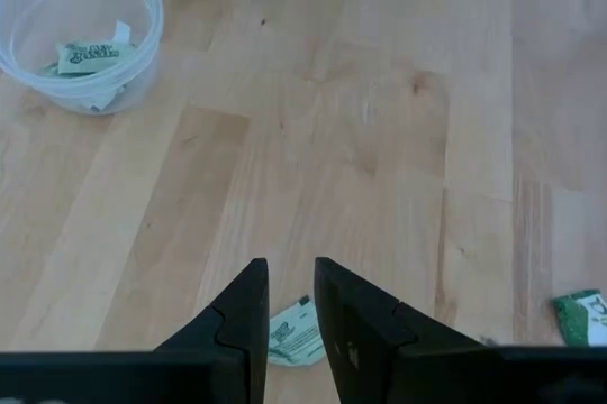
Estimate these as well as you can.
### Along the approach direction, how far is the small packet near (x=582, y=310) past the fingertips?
About 3.0in.

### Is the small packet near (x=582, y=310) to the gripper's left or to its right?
right

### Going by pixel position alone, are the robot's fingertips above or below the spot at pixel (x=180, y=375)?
Above.

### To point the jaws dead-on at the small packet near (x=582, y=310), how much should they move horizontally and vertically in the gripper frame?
Right by 6.9in, down by 2.8in.

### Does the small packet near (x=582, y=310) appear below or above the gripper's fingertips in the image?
Below.

